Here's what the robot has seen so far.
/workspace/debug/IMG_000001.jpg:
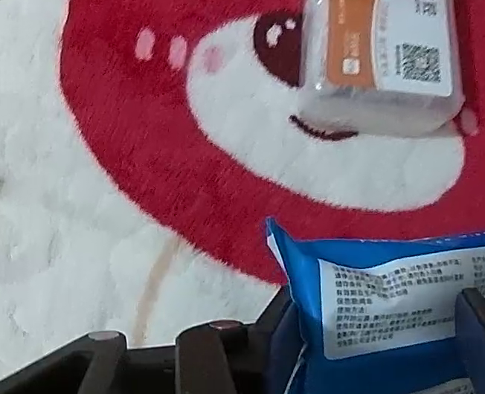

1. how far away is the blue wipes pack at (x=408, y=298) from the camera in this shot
About 14.5 cm
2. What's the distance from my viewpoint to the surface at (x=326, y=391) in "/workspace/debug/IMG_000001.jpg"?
About 14.2 cm
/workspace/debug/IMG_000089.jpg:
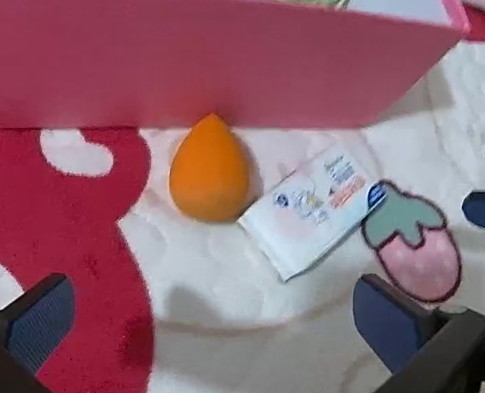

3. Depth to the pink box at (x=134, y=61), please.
About 21.0 cm
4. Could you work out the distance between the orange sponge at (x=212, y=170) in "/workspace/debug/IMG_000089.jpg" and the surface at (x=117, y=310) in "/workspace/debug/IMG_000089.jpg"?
About 7.9 cm
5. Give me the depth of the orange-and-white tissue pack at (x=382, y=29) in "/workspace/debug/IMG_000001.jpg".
About 19.3 cm
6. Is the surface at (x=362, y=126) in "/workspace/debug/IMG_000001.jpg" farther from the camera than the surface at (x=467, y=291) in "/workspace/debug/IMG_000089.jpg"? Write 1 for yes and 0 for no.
0
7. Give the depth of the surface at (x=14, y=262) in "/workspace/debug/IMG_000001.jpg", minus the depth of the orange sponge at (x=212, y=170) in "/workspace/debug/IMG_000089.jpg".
-4.4 cm
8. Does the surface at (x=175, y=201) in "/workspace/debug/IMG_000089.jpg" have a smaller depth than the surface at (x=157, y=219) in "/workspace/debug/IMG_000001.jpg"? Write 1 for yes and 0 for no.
0
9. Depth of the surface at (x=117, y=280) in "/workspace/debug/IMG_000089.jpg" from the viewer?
About 23.7 cm
